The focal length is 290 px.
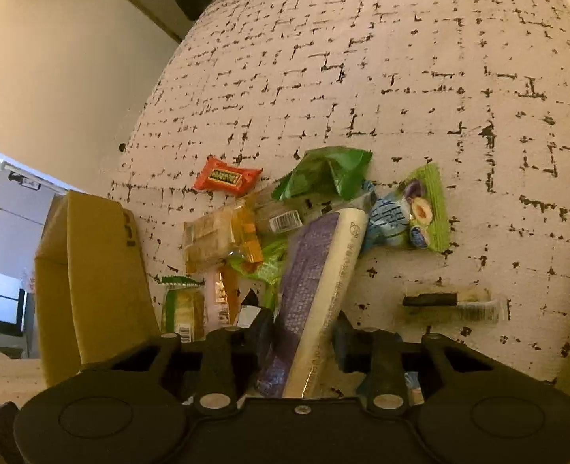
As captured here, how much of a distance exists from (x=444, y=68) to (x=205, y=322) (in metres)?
0.265

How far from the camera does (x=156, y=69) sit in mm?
1204

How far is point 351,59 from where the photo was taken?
224 mm

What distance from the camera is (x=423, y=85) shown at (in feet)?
0.583

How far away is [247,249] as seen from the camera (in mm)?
185

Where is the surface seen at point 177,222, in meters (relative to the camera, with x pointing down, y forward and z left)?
(-0.010, 0.285, 0.109)

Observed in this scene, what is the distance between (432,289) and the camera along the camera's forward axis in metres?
0.141

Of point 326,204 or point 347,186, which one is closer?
point 347,186

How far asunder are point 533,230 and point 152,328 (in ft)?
1.016

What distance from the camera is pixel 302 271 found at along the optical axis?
0.129m

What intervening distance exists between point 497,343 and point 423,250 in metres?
0.067

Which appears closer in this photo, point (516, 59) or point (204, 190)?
point (516, 59)

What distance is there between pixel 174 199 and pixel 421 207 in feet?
0.807

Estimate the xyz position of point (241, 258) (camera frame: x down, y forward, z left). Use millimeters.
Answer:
(17, 191, 28)

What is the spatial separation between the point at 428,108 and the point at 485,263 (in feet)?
0.360

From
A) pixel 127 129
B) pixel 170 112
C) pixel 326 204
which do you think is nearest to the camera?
pixel 326 204

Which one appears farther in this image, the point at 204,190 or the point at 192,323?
the point at 204,190

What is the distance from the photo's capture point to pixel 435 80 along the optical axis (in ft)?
0.567

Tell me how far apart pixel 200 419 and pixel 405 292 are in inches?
5.12

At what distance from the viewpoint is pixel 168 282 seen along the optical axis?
25.9cm

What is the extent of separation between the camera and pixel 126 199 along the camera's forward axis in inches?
13.96

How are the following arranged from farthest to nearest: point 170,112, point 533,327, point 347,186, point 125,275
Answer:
point 170,112 > point 125,275 > point 347,186 > point 533,327

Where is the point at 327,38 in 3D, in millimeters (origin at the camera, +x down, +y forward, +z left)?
(-192, 246, -39)
